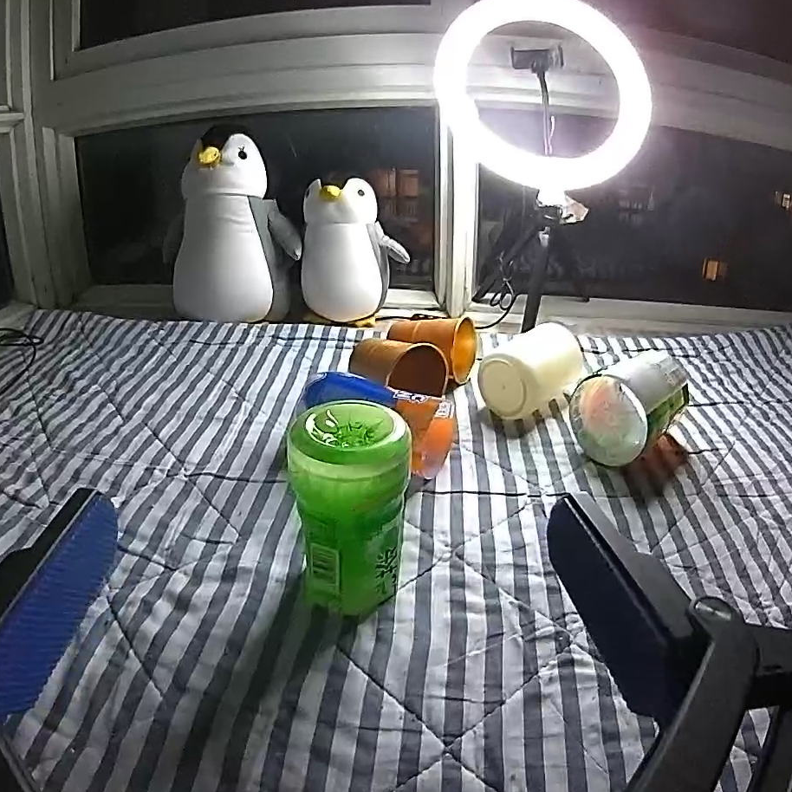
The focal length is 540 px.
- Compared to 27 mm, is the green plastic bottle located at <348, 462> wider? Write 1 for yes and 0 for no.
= 1
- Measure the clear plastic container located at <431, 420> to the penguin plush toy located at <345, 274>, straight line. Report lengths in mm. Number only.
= 385
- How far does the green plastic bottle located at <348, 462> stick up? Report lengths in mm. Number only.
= 119
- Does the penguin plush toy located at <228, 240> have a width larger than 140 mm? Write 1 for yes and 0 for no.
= 1
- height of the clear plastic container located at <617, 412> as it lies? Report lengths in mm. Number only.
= 81
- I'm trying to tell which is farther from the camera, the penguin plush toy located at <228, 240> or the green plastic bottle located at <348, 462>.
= penguin plush toy
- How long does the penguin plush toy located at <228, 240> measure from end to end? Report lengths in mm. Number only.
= 259
